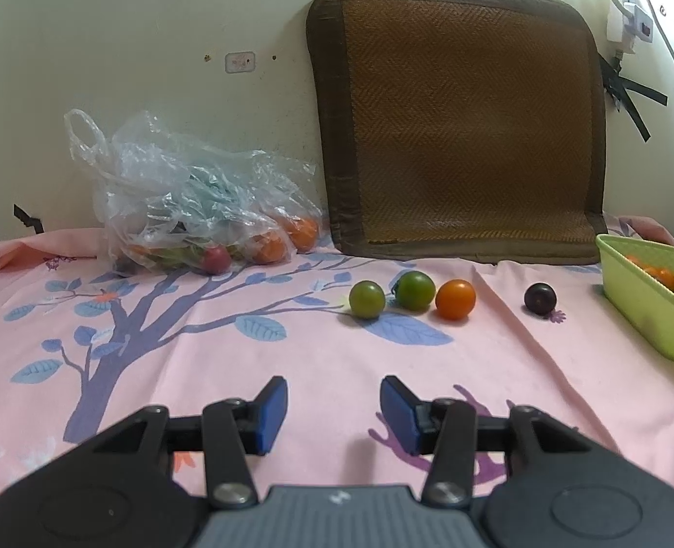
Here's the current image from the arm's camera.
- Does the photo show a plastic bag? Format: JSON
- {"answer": true}
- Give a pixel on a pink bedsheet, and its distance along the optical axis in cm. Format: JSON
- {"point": [257, 355], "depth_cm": 21.6}
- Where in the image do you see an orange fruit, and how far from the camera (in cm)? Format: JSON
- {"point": [455, 299], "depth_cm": 24.5}
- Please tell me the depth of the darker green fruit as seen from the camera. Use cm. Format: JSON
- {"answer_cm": 25.8}
